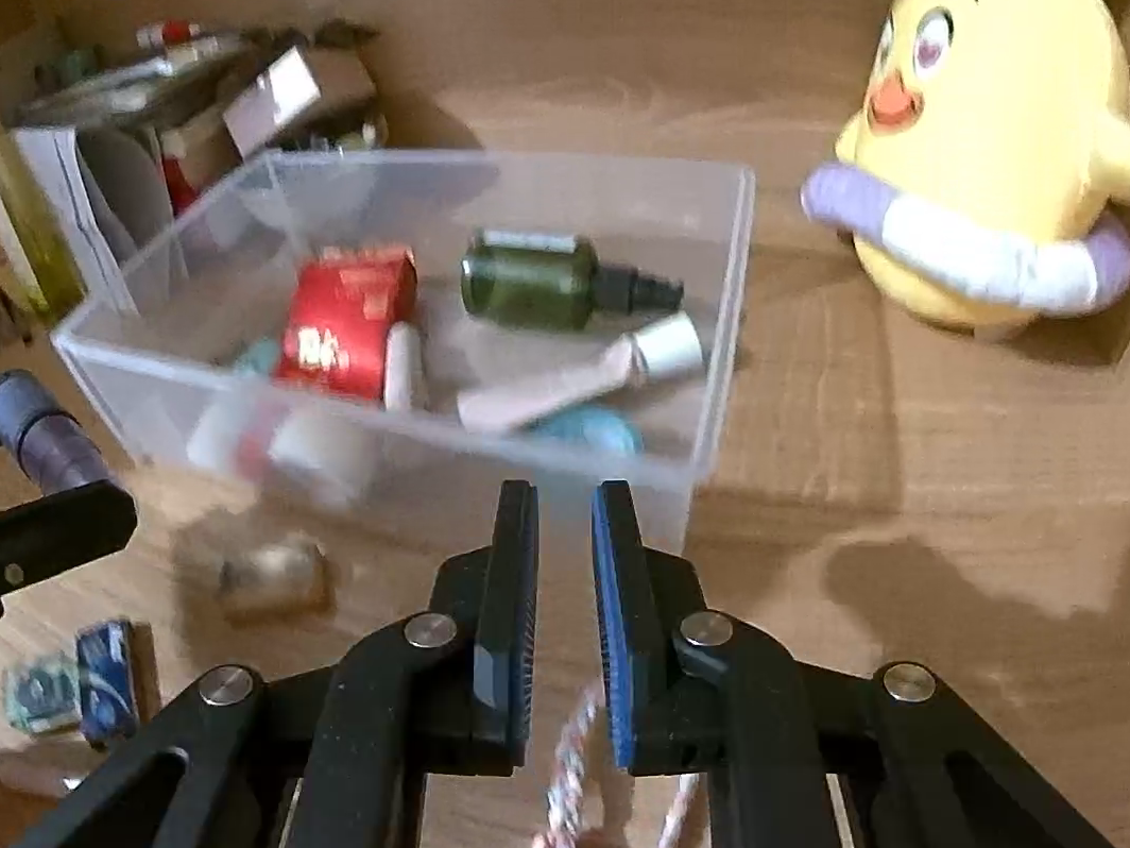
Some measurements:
<question>What distance is the wrapped block from the camera at?
(A) 5.1 in (B) 12.5 in (C) 3.3 in (D) 8.0 in</question>
<answer>(D)</answer>
<question>Ignore everything else; how wide is the green bottle?
(A) 1.6 in (B) 1.1 in (C) 0.5 in (D) 0.7 in</question>
<answer>(A)</answer>
<question>What's the span of the green bottle along its longest direction?
(A) 3.8 in (B) 7.5 in</question>
<answer>(A)</answer>
<question>In this image, which is closer: the yellow chick plush or the red box?
(A) the red box (B) the yellow chick plush</question>
<answer>(B)</answer>
